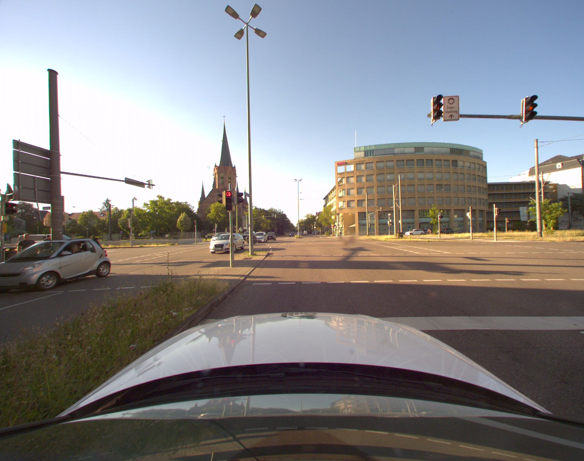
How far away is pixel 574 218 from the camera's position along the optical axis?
71.2 m

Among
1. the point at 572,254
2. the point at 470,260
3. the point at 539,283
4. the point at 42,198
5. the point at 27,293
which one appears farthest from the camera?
the point at 42,198

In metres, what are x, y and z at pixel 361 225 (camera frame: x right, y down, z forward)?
(20.40, -1.39, 63.58)

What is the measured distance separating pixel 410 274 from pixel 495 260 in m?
5.78

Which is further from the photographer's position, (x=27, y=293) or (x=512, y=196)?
(x=512, y=196)

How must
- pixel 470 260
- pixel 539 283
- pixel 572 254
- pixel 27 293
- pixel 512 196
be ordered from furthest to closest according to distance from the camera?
pixel 512 196
pixel 572 254
pixel 470 260
pixel 27 293
pixel 539 283

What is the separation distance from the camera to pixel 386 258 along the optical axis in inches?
421

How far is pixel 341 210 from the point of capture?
6510 cm

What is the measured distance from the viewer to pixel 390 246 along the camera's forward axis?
17.0 metres

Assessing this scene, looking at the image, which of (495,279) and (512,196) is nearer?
(495,279)

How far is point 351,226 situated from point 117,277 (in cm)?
7189

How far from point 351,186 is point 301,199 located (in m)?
38.1

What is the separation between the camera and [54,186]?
13525 millimetres

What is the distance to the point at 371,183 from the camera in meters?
62.1

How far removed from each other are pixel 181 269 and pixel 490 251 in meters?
17.2

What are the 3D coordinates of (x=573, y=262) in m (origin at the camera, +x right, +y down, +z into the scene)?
(11.65, 1.30, 8.86)

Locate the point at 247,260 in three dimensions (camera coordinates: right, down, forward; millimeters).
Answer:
(-2212, 1513, 11107)

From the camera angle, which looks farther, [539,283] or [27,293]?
[27,293]

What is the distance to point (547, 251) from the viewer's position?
1261 centimetres

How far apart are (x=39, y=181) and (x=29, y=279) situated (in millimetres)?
10238

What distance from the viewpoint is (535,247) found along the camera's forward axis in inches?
562

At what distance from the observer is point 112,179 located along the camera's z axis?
56.6ft

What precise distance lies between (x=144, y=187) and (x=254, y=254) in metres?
14.7
